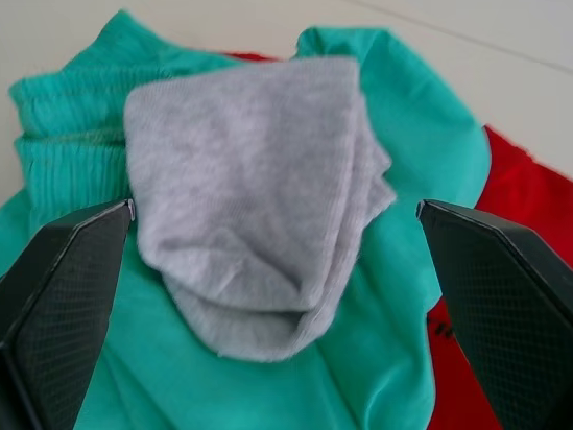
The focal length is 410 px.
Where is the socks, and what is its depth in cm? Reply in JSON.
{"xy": [256, 196], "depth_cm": 13.5}
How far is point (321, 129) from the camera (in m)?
0.144
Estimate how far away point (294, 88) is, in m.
0.155
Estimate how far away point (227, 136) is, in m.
0.143
